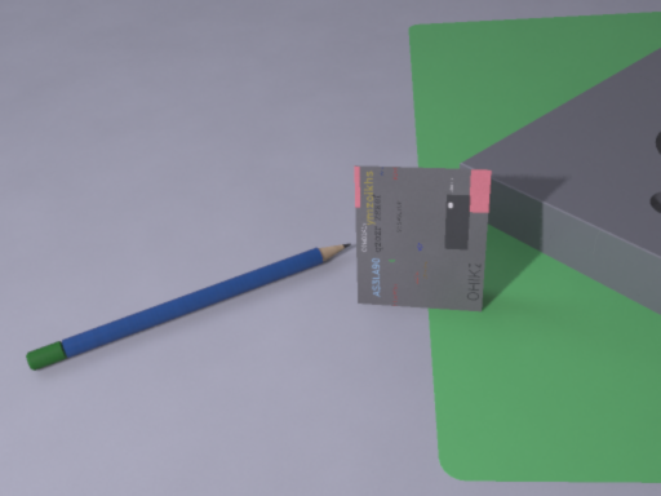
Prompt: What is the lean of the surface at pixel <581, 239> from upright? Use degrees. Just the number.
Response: 0

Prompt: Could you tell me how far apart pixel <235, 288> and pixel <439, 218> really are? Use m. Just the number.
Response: 0.09

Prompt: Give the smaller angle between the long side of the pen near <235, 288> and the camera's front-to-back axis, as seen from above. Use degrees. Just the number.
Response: 67

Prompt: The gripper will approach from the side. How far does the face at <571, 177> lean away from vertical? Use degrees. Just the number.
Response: 90

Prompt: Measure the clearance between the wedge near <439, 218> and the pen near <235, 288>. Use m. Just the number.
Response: 0.02

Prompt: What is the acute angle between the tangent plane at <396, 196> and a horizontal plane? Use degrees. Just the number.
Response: 79

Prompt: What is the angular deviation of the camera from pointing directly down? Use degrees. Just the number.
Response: 52

